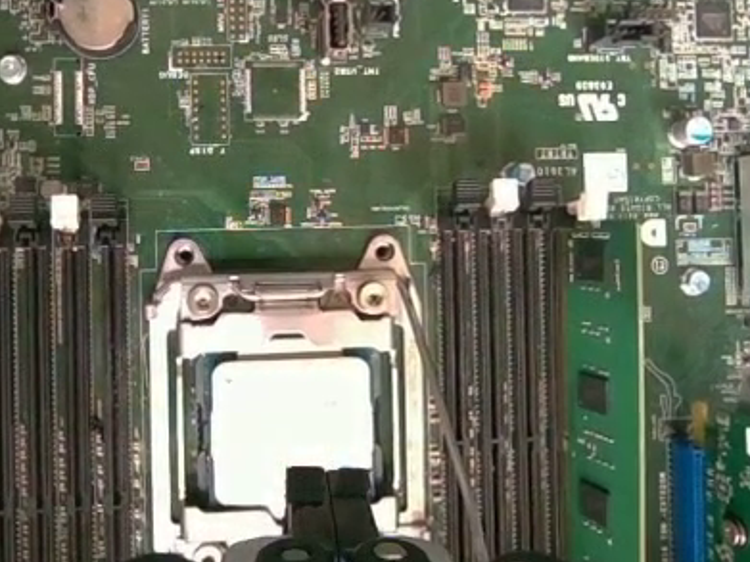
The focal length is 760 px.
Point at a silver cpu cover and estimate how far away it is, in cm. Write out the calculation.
Position in the image: (281, 371)
Edges: (151, 404), (425, 398)
Span in the image = sqrt((425 - 151)**2 + (404 - 398)**2) = 274 px
True span ~ 7.6 cm
Distance from the camera = focal length * true span / span in the image = 760 * 7.6 / 274 = 21.1 cm
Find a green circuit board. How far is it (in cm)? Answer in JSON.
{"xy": [263, 139], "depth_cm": 21.3}
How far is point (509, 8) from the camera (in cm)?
22.0
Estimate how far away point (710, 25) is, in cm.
22.5
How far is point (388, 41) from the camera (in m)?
0.217
